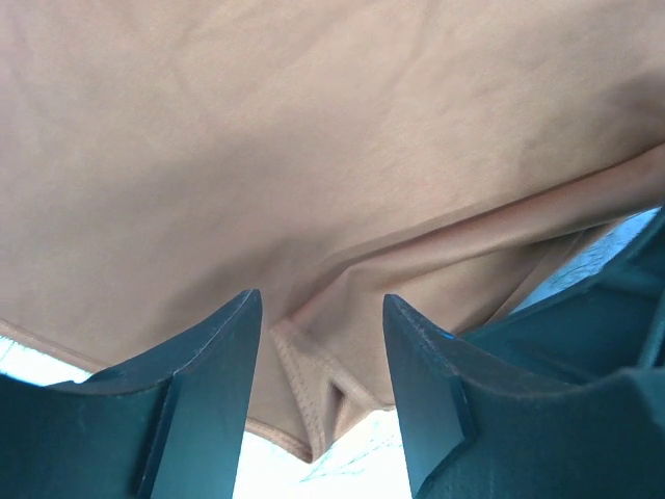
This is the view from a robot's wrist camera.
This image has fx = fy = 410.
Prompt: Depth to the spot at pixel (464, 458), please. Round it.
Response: 7 cm

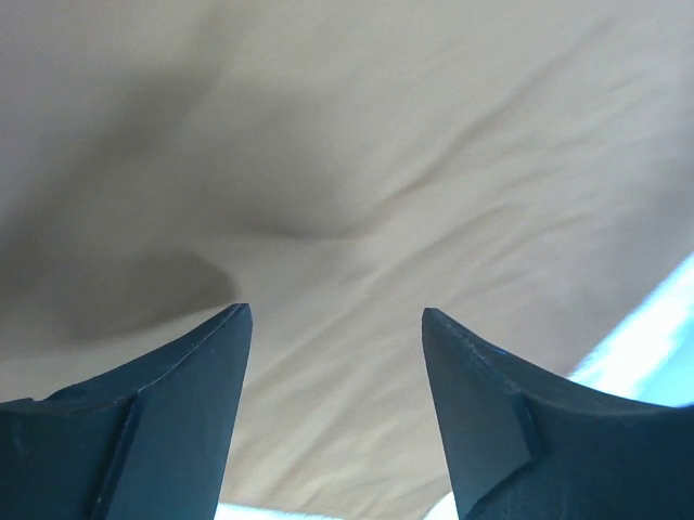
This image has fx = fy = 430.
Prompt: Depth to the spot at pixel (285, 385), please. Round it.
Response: 20 cm

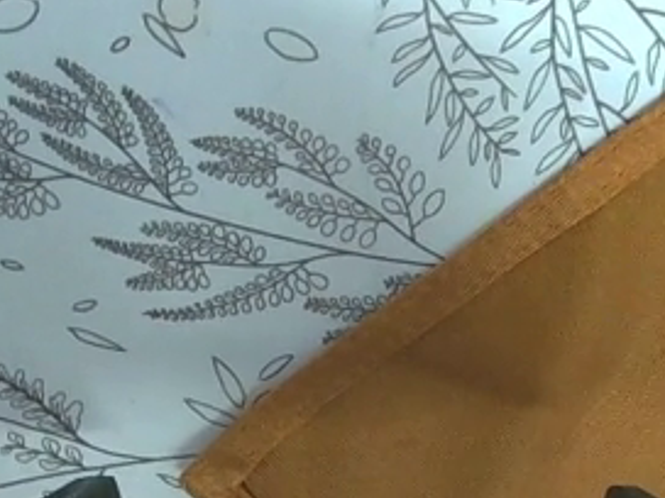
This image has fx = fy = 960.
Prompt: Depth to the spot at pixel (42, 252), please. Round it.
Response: 15 cm

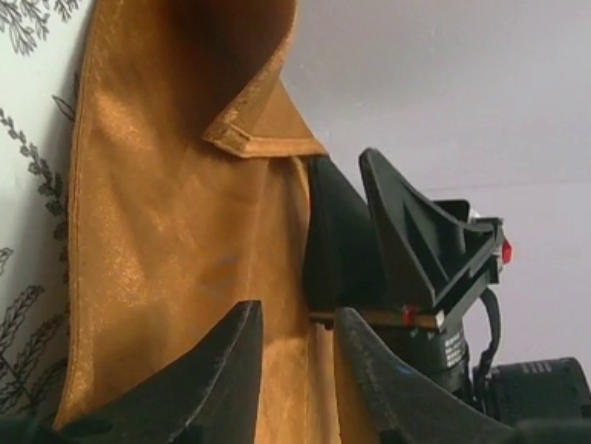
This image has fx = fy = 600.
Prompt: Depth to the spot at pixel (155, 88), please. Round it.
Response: 15 cm

